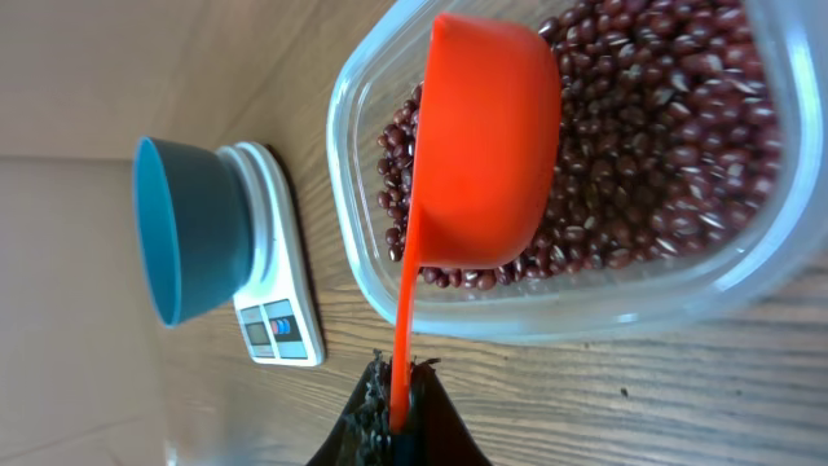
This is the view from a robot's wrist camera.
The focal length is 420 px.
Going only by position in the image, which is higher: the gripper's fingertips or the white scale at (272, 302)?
The white scale at (272, 302)
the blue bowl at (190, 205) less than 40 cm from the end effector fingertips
Yes
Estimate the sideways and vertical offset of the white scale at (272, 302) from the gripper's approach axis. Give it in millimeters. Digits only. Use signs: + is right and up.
[-131, -151]
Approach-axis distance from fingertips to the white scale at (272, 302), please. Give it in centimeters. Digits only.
25.5
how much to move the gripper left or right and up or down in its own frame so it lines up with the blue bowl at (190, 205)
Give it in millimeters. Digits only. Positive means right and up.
[-167, -42]
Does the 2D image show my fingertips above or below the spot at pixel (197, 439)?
Above
